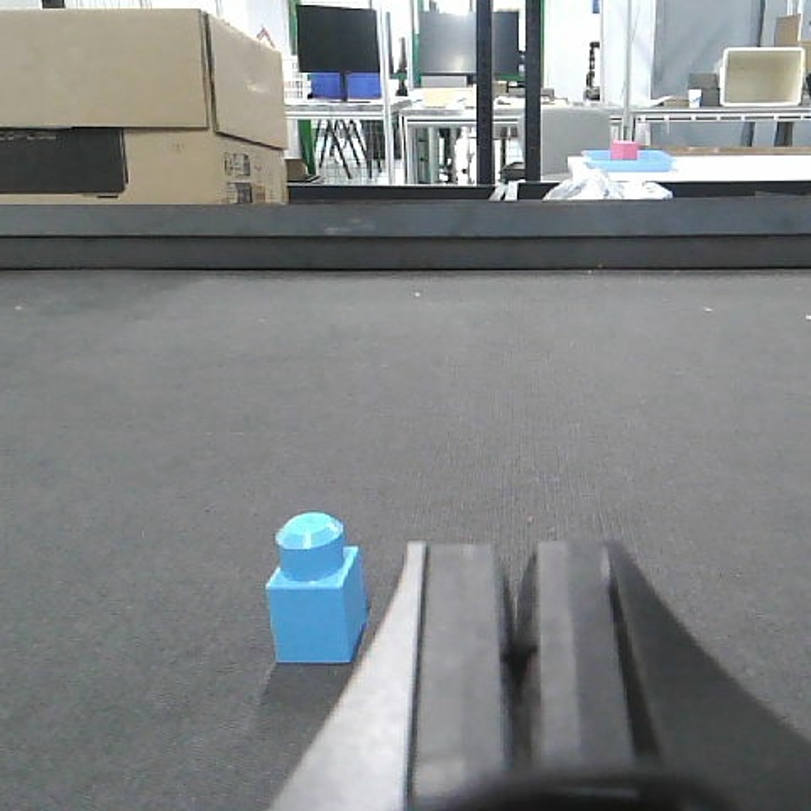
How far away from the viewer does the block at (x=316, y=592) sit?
about 0.351 metres

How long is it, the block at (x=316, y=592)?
about 0.063 metres

